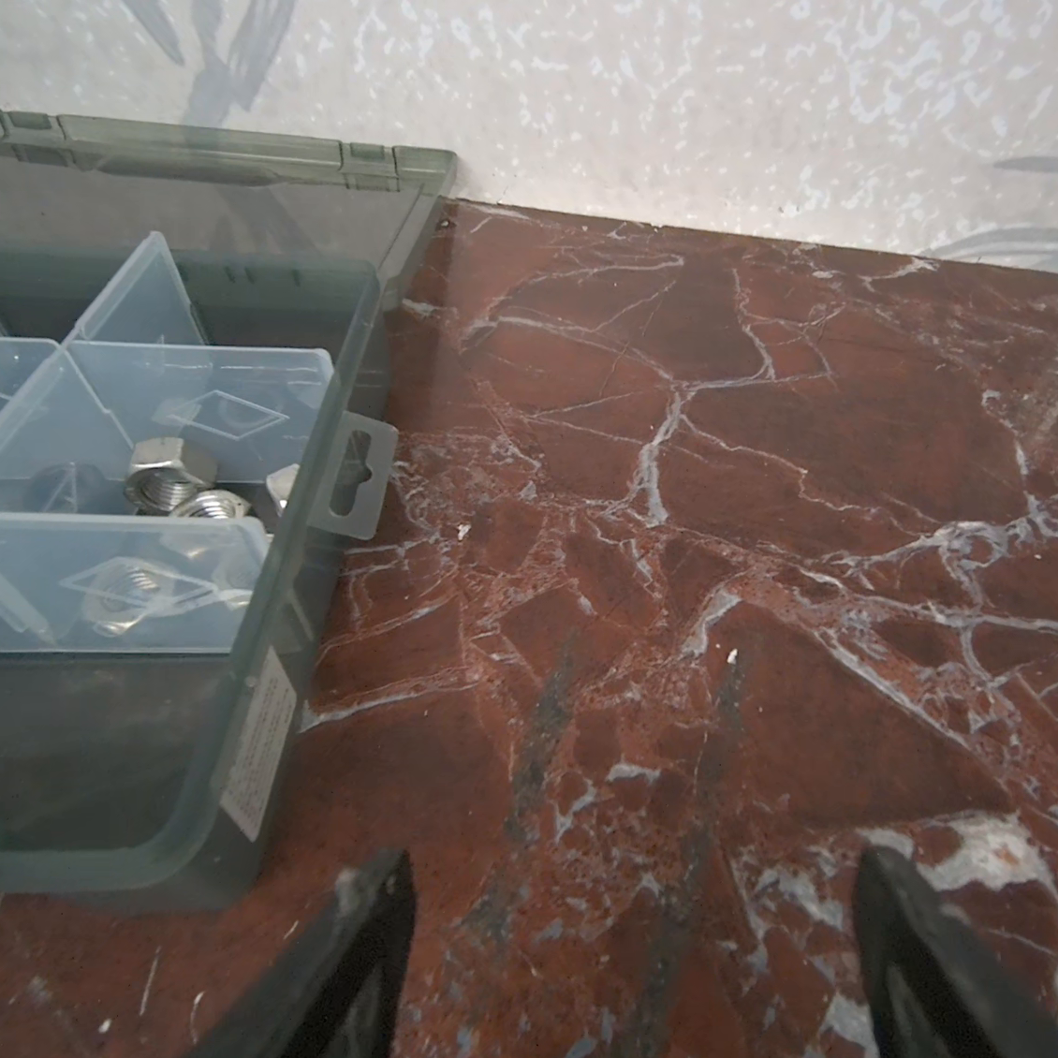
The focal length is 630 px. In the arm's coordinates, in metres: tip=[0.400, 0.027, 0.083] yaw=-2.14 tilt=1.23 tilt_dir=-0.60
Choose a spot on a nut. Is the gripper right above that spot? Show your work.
Nut: at (171, 468)
Going straight down, the gripper lands at: (592, 977)
Error right in the picture: about -0.136 m
Error up in the picture: about 0.120 m
Picture right, in the arm's axes = (cos(yaw), sin(yaw)) = (cos(-2.14), sin(-2.14)) = (-0.539, -0.842)
Picture up, in the arm's axes = (-sin(yaw), cos(yaw)) = (0.842, -0.539)
Move = error right * picture right + error up * picture up = -0.136 * (-0.539, -0.842) + 0.120 * (0.842, -0.539) = (0.174, 0.050) m
New position = tip + move = (0.400, 0.027) + (0.174, 0.050) = (0.574, 0.077) m
Distance to move = sqrt(0.174^2 + 0.050^2) = 0.181 m
Lined up (within 0.02 m)? 0.181 >= 0.02, so no
